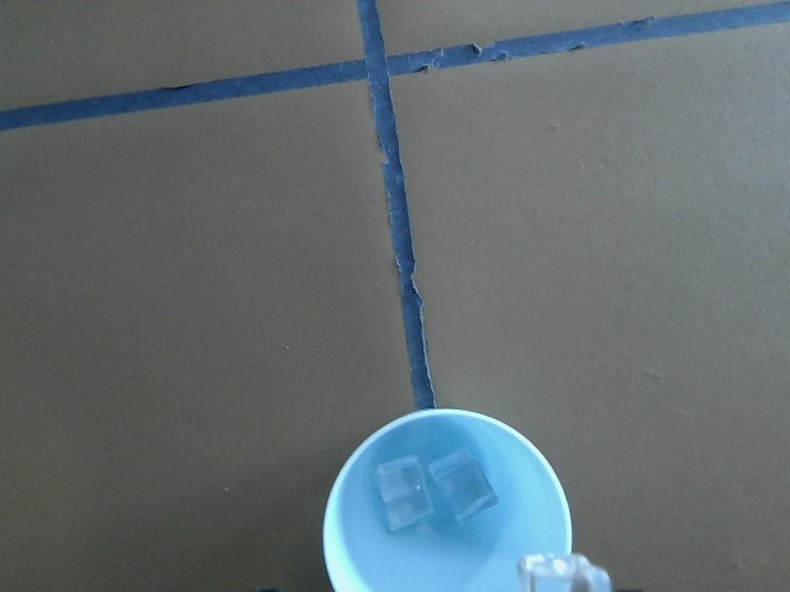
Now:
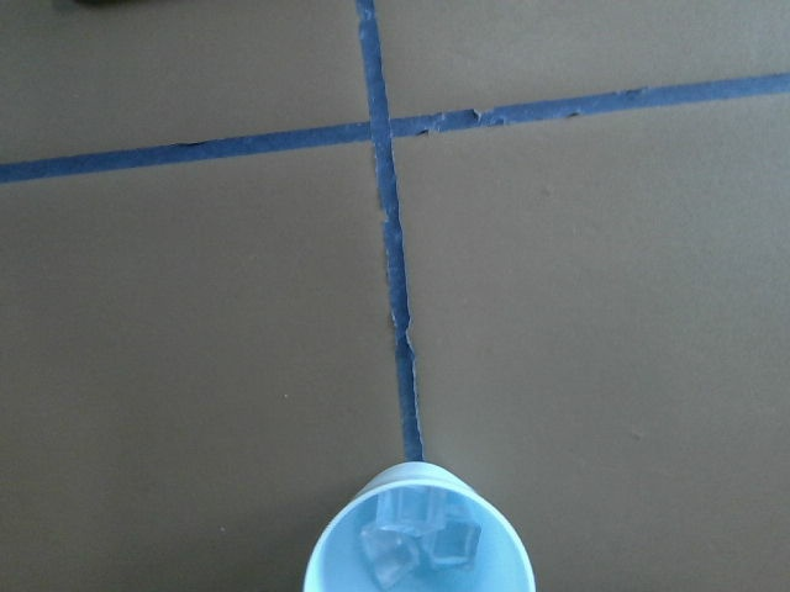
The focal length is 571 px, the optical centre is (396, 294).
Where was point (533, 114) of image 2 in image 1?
[536, 47]
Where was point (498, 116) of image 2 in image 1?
[499, 51]
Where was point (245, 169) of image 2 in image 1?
[235, 112]
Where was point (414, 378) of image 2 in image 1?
[421, 324]
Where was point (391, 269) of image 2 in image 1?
[394, 212]
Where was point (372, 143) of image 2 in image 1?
[368, 82]
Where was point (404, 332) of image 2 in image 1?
[409, 277]
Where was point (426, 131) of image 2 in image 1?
[425, 68]
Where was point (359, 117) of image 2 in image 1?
[354, 55]
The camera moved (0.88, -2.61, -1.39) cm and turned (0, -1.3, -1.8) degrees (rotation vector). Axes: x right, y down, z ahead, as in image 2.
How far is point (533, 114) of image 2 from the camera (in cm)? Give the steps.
Same point in image 1: (536, 47)
Lens distortion: small
With the camera's turn undone = (536, 47) rotated by (0, 1.3, 1.8) degrees = (558, 50)
Parallax in y = 50 - 114 = -64 px
Pixels from centre = 50 - 294 = -244 px
Depth = (focal length * move down - pixels from centre * move ahead) / parallax = (571 * (-2.61) - (-244) * (-1.39)) / (-64) = (-1490.31 - 339.16) / (-64) = -1829.47 / (-64) = 28.6 cm
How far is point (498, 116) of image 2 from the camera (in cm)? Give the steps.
Same point in image 1: (499, 51)
Lens distortion: small
With the camera's turn undone = (499, 51) rotated by (0, 1.3, 1.8) degrees = (520, 53)
Parallax in y = 53 - 116 = -63 px
Pixels from centre = 53 - 294 = -241 px
Depth = (focal length * move down - pixels from centre * move ahead) / parallax = (571 * (-2.61) - (-241) * (-1.39)) / (-63) = (-1490.31 - 334.99) / (-63) = -1825.3 / (-63) = 29.0 cm
